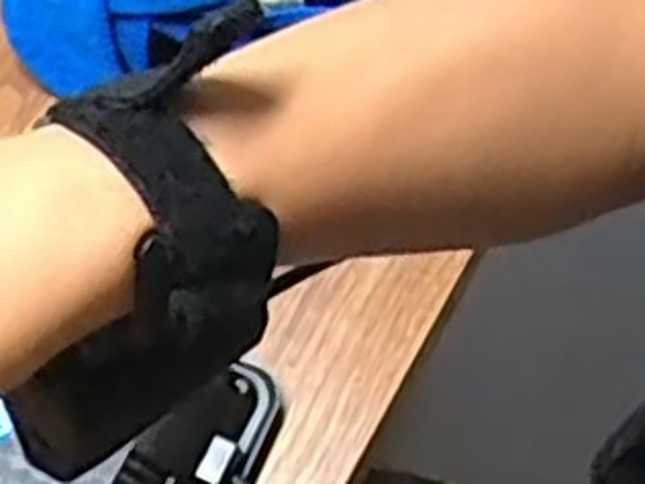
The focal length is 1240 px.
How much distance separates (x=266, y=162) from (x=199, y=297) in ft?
0.115

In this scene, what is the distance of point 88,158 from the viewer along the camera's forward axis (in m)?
0.271

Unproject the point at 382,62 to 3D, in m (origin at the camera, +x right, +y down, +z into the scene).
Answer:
(0.015, -0.044, 0.303)

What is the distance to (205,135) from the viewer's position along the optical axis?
278mm

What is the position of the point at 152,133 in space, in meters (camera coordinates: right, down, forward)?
(-0.038, -0.024, 0.272)

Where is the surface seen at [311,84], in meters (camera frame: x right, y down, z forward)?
(-0.003, -0.037, 0.293)

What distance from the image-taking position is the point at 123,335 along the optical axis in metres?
0.280

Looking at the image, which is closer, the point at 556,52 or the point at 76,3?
the point at 556,52

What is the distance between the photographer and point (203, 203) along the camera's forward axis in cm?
26.9

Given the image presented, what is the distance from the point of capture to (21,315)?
0.823 ft

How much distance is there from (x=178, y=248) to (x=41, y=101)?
1.230 feet

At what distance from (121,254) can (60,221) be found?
15mm

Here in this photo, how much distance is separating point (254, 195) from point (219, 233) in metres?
0.016

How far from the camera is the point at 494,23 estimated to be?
0.316 meters

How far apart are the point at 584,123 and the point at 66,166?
13.4cm

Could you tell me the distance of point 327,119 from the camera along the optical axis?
29.2 centimetres

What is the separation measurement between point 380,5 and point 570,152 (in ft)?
0.207

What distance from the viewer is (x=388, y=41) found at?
30.6 centimetres

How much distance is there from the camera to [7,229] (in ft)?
0.837
